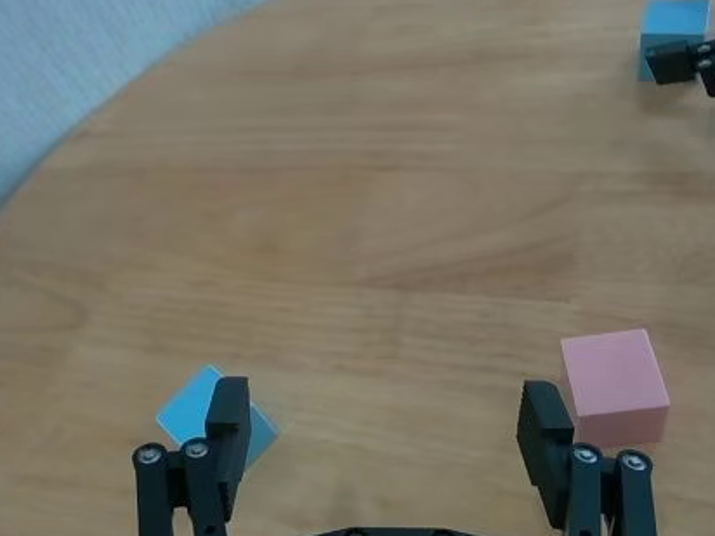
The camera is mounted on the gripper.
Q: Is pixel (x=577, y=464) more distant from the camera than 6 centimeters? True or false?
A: True
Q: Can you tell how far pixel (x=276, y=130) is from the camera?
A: Its depth is about 41.0 centimeters.
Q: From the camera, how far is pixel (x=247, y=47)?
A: It's about 47.1 centimeters away.
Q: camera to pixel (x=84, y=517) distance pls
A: Roughly 29.0 centimeters from the viewpoint.
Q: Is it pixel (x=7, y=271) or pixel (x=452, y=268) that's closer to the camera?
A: Pixel (x=452, y=268) is closest.
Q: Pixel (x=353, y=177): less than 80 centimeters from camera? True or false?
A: True
